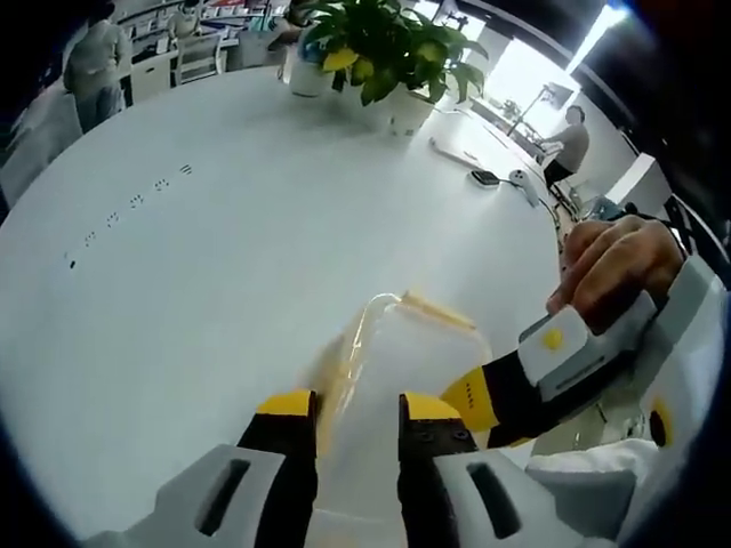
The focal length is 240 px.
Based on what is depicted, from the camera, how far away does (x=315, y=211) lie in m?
0.266

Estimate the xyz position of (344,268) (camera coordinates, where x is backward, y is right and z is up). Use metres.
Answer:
(-0.239, -0.019, 0.013)

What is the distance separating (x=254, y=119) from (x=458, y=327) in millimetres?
477

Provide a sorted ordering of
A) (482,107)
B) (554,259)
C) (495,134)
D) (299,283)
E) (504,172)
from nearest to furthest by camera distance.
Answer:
(299,283) → (554,259) → (504,172) → (495,134) → (482,107)

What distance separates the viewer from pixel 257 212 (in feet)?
0.790

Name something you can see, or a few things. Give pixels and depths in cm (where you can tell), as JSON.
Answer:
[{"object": "round white table", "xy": [229, 251], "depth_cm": 20.8}, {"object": "clear plastic food container", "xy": [400, 354]}, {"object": "person", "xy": [568, 143]}]

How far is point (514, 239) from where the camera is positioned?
38.7 centimetres

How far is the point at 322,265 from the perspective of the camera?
233 millimetres

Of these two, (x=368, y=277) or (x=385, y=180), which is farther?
(x=385, y=180)

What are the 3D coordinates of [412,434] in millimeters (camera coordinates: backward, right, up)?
(-69, 17, -51)

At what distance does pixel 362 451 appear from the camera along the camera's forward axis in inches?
6.28

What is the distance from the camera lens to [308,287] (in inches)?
8.55

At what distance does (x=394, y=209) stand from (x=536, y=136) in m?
3.762

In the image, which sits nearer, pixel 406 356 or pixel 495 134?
pixel 406 356

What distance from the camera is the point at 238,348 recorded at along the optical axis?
0.171m

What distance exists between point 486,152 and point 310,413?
813 mm

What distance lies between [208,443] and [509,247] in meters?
0.483

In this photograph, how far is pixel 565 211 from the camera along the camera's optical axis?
2426 millimetres
